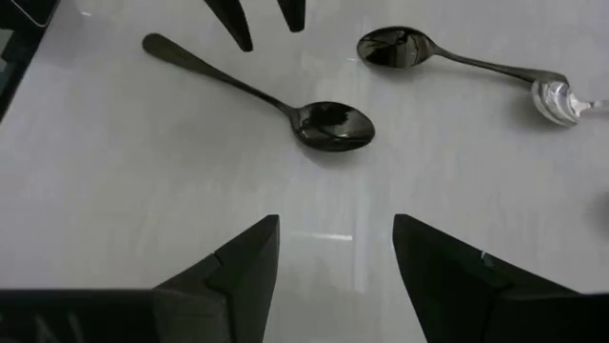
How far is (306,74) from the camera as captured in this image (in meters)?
0.227

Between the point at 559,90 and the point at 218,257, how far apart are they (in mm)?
263

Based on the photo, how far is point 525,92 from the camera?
0.240 meters

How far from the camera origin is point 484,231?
7.79 inches

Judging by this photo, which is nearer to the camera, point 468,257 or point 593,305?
point 593,305

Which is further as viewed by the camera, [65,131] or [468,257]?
[65,131]

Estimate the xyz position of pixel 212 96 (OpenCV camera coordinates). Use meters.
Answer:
(-0.066, -0.053, 0.213)

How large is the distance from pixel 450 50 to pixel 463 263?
23.0cm

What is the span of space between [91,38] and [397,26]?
22.7 cm

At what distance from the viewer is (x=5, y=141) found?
18.9 centimetres

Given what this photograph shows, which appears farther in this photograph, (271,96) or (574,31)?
(574,31)

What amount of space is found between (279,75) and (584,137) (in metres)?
0.234

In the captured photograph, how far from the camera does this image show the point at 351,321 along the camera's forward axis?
17.3 cm

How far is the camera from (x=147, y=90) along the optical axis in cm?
21.0

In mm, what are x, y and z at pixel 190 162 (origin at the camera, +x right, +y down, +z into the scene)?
(-75, -7, 195)

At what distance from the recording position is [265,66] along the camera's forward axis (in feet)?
0.742

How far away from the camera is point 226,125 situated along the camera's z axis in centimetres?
20.7

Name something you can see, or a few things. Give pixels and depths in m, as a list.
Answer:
- silver spoon (557, 99): 0.217 m
